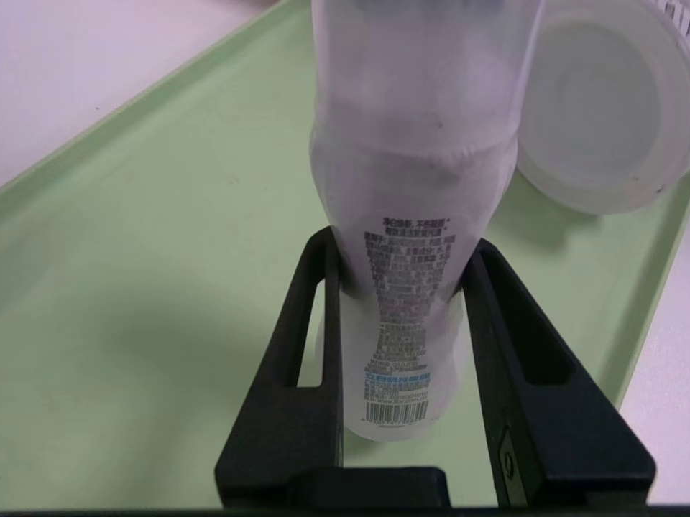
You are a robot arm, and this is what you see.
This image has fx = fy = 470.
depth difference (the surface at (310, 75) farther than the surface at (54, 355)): 0.094 meters
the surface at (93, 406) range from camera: 0.179 meters
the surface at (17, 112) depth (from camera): 0.251 meters
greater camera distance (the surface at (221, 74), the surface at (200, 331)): the surface at (221, 74)
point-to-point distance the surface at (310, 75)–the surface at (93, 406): 0.210 meters
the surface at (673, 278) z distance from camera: 0.233 meters
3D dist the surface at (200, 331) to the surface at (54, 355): 0.057 meters
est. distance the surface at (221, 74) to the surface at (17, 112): 0.108 meters
